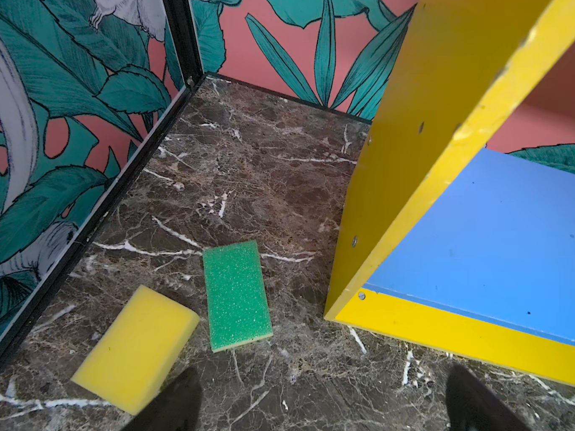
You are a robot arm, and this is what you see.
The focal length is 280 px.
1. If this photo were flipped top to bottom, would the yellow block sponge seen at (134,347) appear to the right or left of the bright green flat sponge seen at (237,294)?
left
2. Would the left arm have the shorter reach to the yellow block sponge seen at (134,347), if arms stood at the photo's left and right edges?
yes
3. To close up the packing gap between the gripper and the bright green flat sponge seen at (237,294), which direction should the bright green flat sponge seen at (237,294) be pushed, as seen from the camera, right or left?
right
